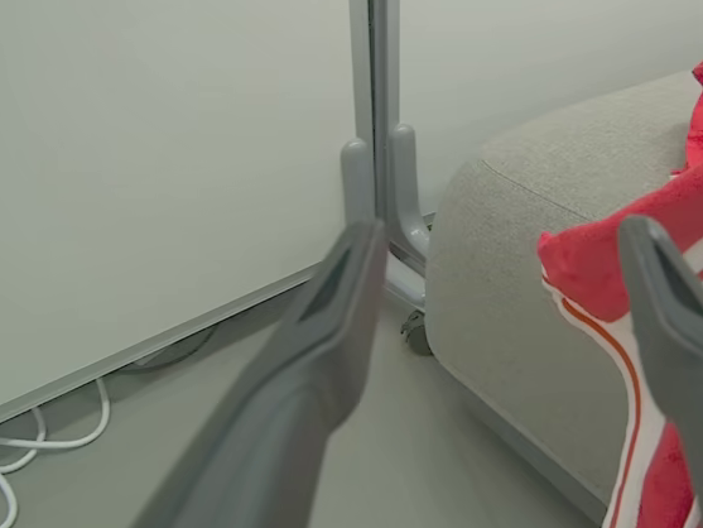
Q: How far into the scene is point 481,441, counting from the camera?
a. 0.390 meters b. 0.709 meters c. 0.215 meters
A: b
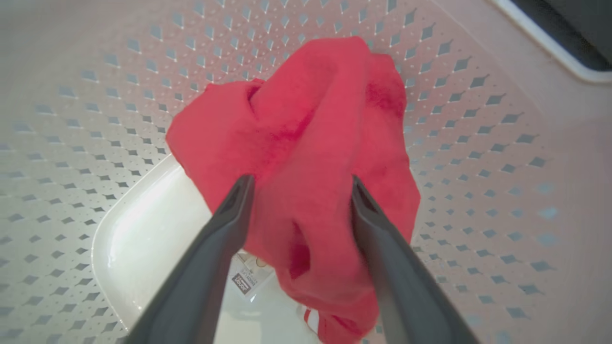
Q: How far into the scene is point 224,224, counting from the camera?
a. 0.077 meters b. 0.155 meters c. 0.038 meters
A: a
